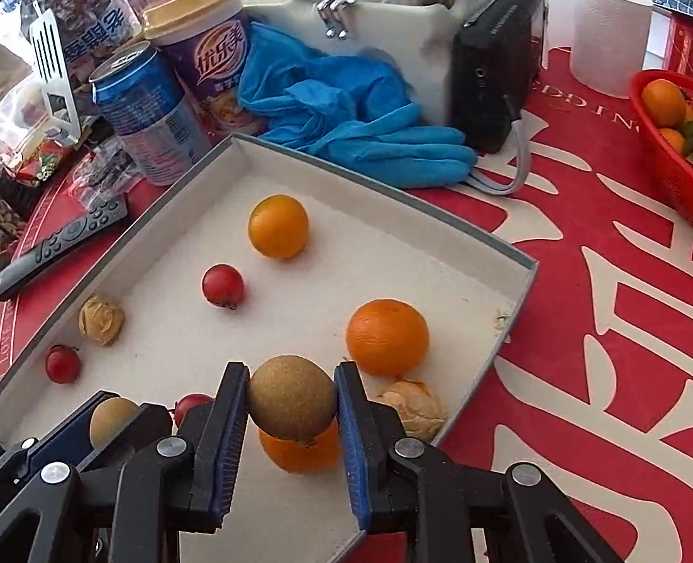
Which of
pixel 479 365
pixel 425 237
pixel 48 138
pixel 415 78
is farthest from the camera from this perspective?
pixel 48 138

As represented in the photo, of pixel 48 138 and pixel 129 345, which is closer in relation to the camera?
pixel 129 345

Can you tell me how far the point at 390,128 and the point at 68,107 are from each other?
286mm

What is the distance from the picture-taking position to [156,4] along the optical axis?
0.678 feet

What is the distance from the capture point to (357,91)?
0.781ft

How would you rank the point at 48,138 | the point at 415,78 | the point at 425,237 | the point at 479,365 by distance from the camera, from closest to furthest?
the point at 479,365
the point at 425,237
the point at 415,78
the point at 48,138

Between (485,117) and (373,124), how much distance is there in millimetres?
74

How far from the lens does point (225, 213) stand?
0.251 m

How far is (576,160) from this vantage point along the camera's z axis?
9.14 inches

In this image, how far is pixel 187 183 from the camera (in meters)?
0.232

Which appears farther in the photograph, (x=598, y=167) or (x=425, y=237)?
(x=598, y=167)

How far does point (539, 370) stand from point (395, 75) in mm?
193

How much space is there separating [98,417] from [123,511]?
91mm

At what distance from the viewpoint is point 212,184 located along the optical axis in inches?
9.80

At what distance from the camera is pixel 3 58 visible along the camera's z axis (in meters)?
1.055

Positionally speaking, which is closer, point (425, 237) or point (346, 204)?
point (425, 237)

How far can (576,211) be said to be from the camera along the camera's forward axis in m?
0.210

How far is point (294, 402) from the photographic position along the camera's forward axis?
0.105m

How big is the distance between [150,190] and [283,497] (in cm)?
26.5

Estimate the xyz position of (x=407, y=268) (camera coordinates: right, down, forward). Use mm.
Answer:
(33, -7, 205)

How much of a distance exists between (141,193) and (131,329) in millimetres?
140

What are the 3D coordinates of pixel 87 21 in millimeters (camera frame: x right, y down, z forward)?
(-264, -282, 275)

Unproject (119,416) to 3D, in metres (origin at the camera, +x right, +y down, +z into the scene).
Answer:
(-0.086, 0.053, 0.124)
